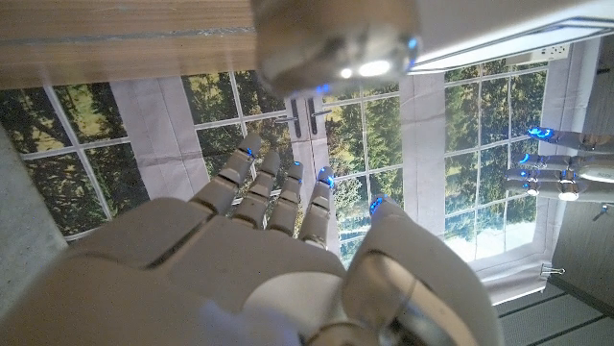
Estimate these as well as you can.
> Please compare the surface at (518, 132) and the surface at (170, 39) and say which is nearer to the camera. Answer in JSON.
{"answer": "surface at (170, 39)"}
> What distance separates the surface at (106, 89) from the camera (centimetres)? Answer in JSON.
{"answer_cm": 48.4}
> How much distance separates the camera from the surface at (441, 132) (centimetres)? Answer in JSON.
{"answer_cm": 67.0}
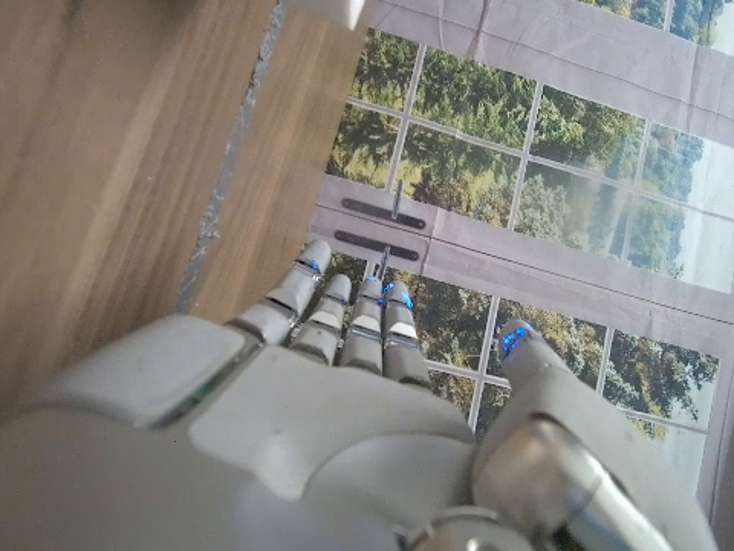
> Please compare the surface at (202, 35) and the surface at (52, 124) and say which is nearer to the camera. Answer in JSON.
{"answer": "surface at (52, 124)"}
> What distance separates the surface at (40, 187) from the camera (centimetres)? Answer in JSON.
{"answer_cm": 13.0}
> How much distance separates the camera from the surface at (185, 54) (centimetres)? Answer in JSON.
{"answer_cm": 17.7}
